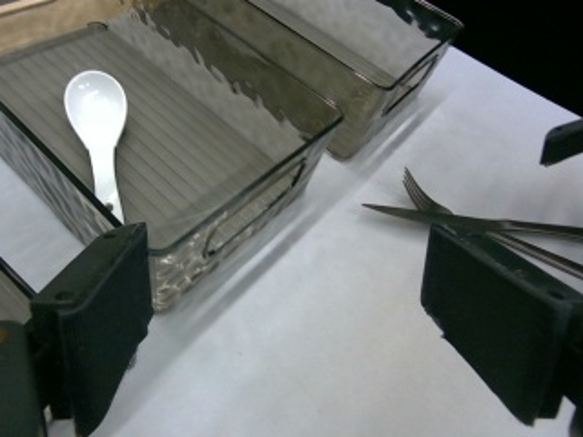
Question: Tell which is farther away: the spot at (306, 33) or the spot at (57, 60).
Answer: As for the spot at (306, 33) and the spot at (57, 60), the farther away is the spot at (306, 33).

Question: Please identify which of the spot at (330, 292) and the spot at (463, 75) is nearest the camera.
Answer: Comparing the spot at (330, 292) and the spot at (463, 75), the smaller distance from the camera belongs to the spot at (330, 292).

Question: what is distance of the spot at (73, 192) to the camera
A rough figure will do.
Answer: Relative to the camera, the spot at (73, 192) sits at a depth of 18 cm.

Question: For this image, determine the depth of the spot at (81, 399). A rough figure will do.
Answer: The estimated depth of the spot at (81, 399) from the camera is 6 cm.

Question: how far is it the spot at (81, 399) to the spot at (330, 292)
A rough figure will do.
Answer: Going straight from the spot at (81, 399) to the spot at (330, 292) covers 21 cm.

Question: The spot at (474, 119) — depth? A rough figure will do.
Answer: The estimated depth of the spot at (474, 119) from the camera is 42 cm.

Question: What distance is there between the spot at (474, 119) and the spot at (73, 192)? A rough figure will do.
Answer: From the spot at (474, 119) to the spot at (73, 192) it is 38 cm.

